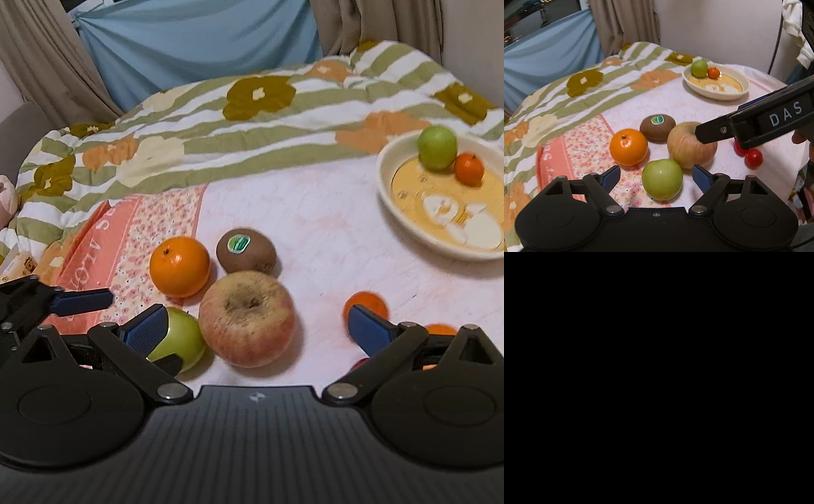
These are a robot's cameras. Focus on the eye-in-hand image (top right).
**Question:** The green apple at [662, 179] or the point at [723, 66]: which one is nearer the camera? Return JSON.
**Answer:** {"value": "green apple at [662, 179]"}

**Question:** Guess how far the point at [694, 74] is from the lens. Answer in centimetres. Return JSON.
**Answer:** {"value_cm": 39.5}

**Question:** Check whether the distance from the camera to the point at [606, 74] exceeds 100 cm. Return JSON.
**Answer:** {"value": false}

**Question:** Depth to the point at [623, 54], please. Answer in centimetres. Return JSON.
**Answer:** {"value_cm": 110.6}

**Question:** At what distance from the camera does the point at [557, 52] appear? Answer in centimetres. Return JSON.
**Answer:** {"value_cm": 95.0}

